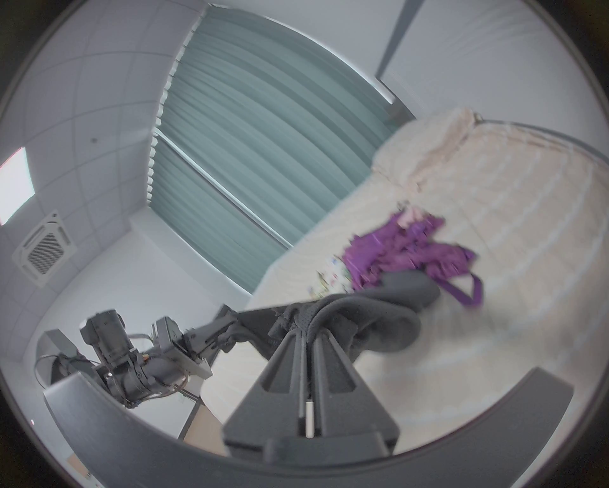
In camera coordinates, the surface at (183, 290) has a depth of 2.44 m.
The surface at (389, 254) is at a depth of 0.34 m.
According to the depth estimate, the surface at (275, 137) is 1.39 m from the camera.
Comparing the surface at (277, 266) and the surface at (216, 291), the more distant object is the surface at (216, 291).
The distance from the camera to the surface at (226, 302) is 2.69 m.
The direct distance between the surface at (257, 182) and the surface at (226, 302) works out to 2.15 m.
